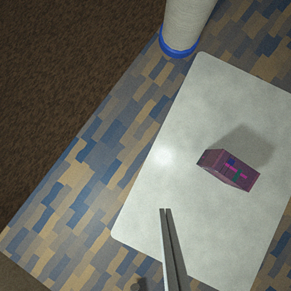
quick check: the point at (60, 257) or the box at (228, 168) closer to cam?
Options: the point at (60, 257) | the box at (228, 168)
the box at (228, 168)
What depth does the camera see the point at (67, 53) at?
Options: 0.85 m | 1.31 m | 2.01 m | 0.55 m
1.31 m
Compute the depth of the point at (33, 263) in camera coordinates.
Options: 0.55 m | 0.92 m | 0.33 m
0.33 m
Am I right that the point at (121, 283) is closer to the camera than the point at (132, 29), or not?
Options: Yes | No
Yes
